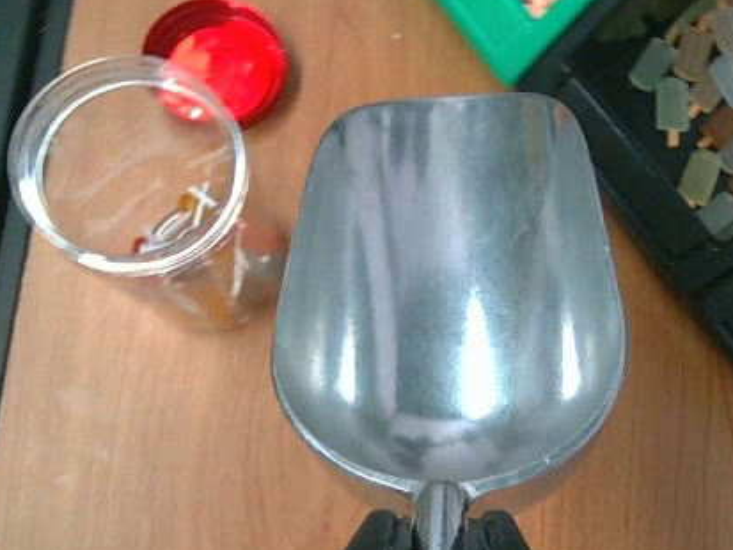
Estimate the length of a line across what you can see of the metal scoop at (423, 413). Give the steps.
Actual size ≈ 5.0 cm
Opposite edges: (303, 435), (621, 379)
Apparent size = √((621 − 303)² + (435 − 379)²) = 323 px
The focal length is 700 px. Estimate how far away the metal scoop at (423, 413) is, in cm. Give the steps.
Distance from the camera = focal length × actual size ÷ apparent size = 700 × 5.0 ÷ 323 = 10.8 cm
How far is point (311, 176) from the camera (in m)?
0.136
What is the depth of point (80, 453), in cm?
28.8
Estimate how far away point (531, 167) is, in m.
0.134
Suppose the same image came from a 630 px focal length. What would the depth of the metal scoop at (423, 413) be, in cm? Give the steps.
Distance from the camera = focal length × actual size ÷ apparent size = 630 × 5.0 ÷ 323 = 9.8 cm
